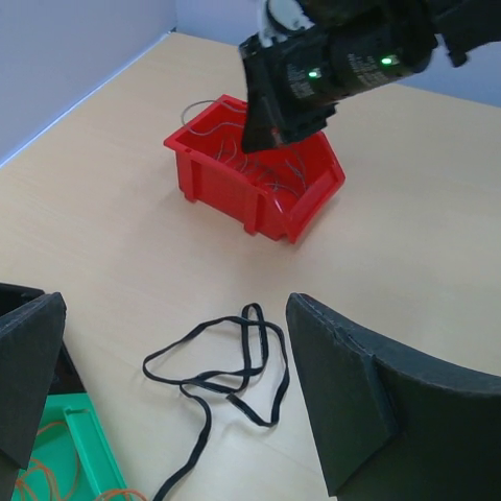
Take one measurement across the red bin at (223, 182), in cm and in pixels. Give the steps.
Actual span ≈ 18.3 cm
Edge pixels: (183, 127), (324, 203)
Span in pixels = √((324 - 183)² + (203 - 127)²) = 160 px
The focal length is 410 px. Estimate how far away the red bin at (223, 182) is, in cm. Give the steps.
Depth = focal length · actual span / span in pixels = 410 · 18.3 / 160 = 46.9 cm
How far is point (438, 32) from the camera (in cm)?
25.0
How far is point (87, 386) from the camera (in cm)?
37.7
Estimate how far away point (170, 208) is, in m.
0.51
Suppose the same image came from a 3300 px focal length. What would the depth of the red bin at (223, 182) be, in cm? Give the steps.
Depth = focal length · actual span / span in pixels = 3300 · 18.3 / 160 = 377.4 cm
